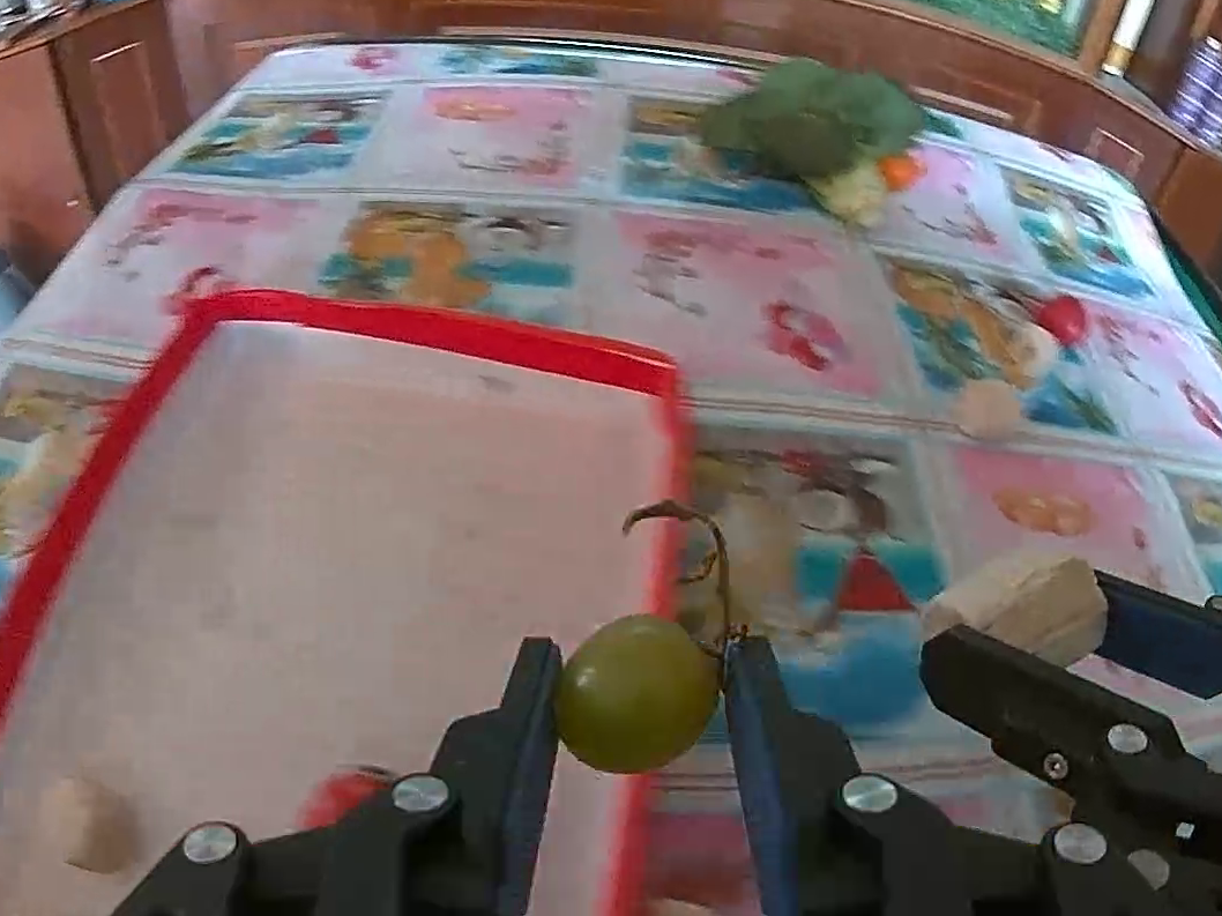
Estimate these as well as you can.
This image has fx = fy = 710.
Is the x-value of the red fruit @ (1064, 318) larger than that of the green grape @ (634, 699) in the image?
Yes.
Assuming the lens faces north, is the red fruit @ (1064, 318) east or west of the green grape @ (634, 699)?
East.
If rows were numbered upward starting from the bottom edge, which of the red fruit @ (1064, 318) or the green grape @ (634, 699) would be in a lower-numbered row?
The green grape.
With focus locked on the red fruit @ (1064, 318), does the green grape @ (634, 699) sit in front of the focus or behind the focus?
In front of the focus.
Rebuilding this photo as paper cutout layers, should the red fruit @ (1064, 318) be placed behind the green grape @ (634, 699)?
Yes.
